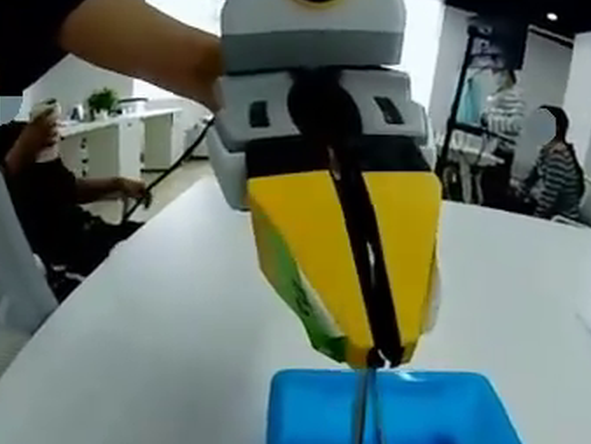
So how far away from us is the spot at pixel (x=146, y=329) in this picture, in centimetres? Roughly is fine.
29 centimetres

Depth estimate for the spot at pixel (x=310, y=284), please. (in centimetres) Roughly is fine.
7 centimetres

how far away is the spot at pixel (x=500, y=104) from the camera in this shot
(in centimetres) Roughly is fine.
177 centimetres

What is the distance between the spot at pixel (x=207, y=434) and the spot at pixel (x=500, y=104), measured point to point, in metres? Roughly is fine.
2.12 metres

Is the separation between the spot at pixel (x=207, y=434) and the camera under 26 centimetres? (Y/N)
Y

